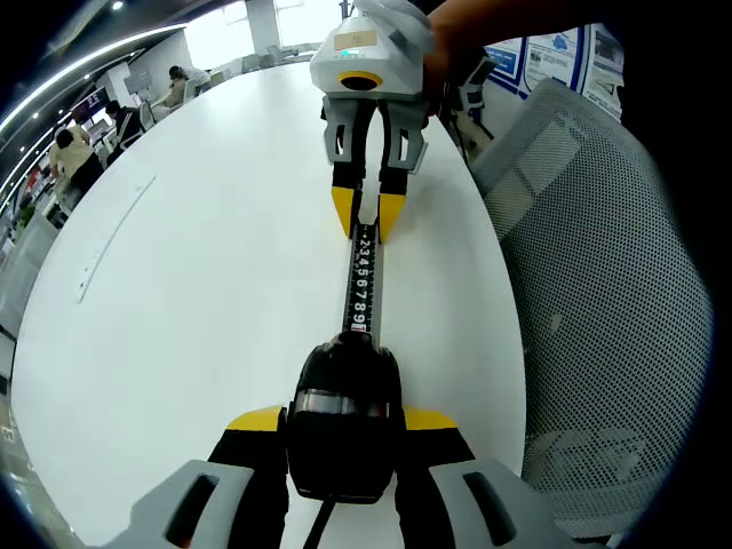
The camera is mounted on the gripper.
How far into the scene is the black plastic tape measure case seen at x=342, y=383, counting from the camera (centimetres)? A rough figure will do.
Approximately 8 cm.
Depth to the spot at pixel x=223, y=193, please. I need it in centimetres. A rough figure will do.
Close to 28 cm.
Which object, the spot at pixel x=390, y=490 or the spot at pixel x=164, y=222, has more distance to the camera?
The spot at pixel x=164, y=222, I'd say.
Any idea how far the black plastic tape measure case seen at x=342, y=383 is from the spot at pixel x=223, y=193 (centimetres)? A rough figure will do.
About 31 cm.
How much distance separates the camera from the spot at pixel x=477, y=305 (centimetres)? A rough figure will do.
Around 19 cm.
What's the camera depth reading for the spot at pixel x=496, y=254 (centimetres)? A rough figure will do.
Looks like 22 cm.
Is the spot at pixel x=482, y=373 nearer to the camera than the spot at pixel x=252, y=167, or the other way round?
It's the spot at pixel x=482, y=373.
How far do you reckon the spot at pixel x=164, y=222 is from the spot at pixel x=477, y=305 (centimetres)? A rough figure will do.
About 41 cm, straight-line.
